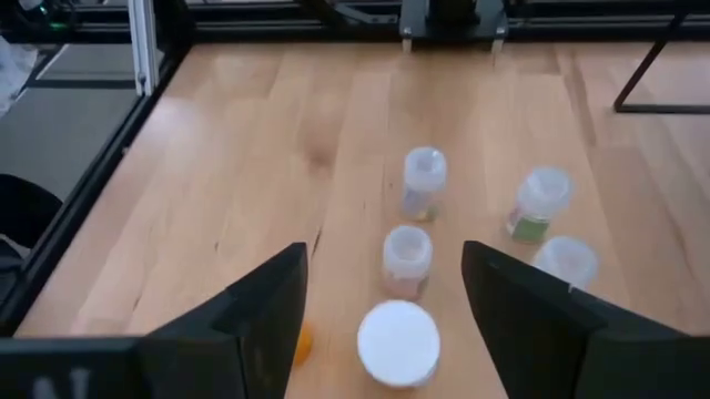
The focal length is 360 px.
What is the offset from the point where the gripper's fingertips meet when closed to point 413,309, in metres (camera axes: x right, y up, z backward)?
(0.023, -0.044, -0.090)

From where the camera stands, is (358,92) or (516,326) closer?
(516,326)

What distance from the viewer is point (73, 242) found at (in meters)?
0.328

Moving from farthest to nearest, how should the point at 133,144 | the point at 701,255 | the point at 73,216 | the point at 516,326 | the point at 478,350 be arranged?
1. the point at 133,144
2. the point at 73,216
3. the point at 701,255
4. the point at 478,350
5. the point at 516,326

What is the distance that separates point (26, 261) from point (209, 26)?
35.0 centimetres

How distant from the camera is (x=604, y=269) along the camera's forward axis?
0.273 m

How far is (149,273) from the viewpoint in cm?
30.3

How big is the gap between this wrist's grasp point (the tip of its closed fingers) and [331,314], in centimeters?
17.9

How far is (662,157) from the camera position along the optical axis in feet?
1.070

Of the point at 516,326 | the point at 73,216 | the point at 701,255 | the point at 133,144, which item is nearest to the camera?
the point at 516,326

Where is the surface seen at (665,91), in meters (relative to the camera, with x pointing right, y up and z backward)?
(0.327, 0.112, -0.371)

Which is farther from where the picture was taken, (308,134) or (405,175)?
(308,134)

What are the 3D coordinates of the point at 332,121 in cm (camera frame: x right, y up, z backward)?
(-2.2, 8.4, -38.9)

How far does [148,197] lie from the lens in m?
0.350

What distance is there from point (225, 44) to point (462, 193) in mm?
383

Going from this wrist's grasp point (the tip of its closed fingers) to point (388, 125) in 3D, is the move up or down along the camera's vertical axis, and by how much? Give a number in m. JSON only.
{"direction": "up", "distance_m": 0.095}

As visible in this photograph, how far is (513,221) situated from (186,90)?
0.399 meters

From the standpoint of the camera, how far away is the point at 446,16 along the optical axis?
428mm

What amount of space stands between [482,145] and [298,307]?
12.05 inches

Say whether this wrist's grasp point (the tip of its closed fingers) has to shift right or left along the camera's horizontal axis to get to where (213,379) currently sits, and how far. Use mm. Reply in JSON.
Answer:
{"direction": "left", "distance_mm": 30}

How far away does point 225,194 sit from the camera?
13.58 inches

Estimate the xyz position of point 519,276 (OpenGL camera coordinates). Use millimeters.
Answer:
(38, -18, -81)

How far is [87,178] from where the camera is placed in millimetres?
366

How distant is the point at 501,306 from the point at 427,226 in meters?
0.226

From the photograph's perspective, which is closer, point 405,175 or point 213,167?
point 405,175

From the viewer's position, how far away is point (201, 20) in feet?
1.613

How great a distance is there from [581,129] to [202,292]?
0.384 m
